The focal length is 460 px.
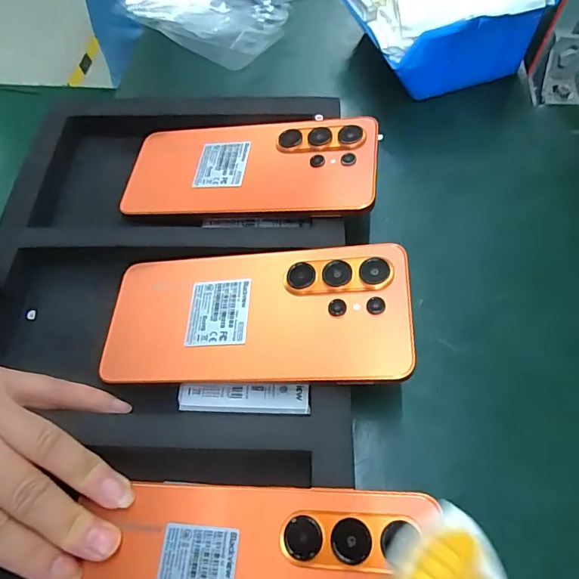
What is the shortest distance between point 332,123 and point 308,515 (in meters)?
0.23

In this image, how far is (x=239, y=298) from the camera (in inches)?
10.03

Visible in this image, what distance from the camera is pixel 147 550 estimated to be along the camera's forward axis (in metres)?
0.20

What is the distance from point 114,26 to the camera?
850 millimetres

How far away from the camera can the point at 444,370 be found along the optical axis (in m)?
0.26

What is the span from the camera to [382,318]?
0.23 metres

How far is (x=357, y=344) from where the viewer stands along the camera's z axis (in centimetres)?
22.7

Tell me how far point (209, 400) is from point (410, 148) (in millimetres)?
245

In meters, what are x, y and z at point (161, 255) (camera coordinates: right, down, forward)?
(-0.079, -0.021, 0.281)

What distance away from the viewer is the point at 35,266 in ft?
0.94

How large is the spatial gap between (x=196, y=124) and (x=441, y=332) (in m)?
0.22

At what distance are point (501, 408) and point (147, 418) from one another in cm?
19.0

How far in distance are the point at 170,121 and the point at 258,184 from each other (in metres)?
0.10

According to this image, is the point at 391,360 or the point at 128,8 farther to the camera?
the point at 128,8

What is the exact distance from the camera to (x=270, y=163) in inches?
11.84

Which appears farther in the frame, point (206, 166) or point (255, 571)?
point (206, 166)

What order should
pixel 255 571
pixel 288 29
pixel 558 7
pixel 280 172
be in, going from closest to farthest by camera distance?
pixel 255 571, pixel 280 172, pixel 558 7, pixel 288 29

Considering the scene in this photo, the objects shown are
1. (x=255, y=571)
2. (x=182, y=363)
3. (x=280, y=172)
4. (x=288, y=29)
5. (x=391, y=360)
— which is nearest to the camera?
(x=255, y=571)

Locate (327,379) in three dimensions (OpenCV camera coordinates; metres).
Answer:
(0.019, 0.044, 0.222)

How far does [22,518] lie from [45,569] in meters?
0.03

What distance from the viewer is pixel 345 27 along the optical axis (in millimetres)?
431

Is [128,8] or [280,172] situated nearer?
[280,172]

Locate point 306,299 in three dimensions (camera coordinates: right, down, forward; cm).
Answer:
(0.9, 0.5, 24.5)
